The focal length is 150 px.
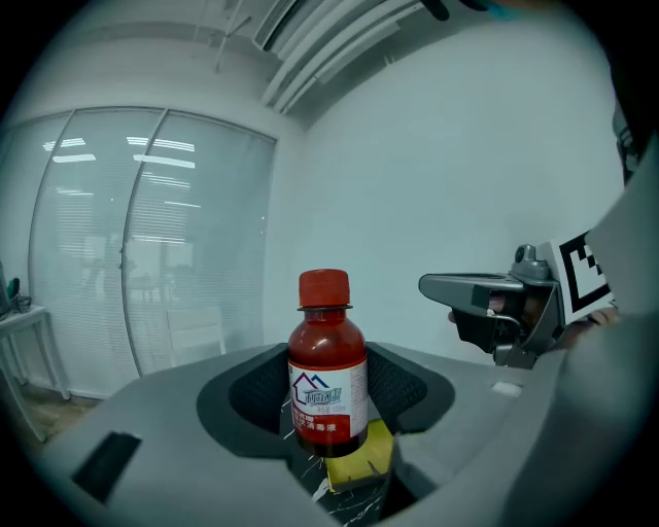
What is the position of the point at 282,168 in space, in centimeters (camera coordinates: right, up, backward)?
(-44.4, 91.1, -130.5)

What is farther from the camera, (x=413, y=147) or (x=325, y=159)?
(x=325, y=159)

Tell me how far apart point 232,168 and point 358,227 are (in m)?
1.156

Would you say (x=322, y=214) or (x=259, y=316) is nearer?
(x=322, y=214)

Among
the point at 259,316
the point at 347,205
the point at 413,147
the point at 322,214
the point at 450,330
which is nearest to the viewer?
the point at 450,330

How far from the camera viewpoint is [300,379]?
2.78 inches

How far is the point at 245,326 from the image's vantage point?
116.6cm

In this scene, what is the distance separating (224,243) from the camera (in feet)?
3.493

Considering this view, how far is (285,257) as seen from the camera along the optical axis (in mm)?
1358

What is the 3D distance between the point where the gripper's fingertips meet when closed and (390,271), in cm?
64.3

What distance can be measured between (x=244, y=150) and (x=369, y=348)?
1.646 m

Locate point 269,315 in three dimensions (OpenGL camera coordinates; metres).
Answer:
(-0.524, -0.448, -1.268)

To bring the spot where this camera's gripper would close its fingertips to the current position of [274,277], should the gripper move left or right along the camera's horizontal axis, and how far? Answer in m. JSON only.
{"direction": "left", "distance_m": 0.484}

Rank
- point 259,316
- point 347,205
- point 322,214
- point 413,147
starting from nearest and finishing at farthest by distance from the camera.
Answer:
point 413,147 < point 347,205 < point 322,214 < point 259,316

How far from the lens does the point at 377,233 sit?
2.481 ft

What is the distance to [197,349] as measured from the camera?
0.749 meters

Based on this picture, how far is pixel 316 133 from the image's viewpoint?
49.26 inches

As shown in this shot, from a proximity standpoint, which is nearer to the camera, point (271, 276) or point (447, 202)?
point (447, 202)

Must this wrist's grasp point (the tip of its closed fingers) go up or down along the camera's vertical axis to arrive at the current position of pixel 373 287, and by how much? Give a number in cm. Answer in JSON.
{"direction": "down", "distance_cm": 6.5}

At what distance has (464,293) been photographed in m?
0.110

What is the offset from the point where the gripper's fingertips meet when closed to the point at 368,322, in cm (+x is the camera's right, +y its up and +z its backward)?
(18.9, -24.7, -64.4)

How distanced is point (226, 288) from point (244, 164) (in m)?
1.058

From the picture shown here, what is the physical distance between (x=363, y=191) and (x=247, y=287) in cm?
111.7

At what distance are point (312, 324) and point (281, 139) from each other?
71.10 inches

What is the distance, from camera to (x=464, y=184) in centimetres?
45.3

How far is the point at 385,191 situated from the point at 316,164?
787mm

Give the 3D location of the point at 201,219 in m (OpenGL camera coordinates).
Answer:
(-0.951, 0.330, -0.940)
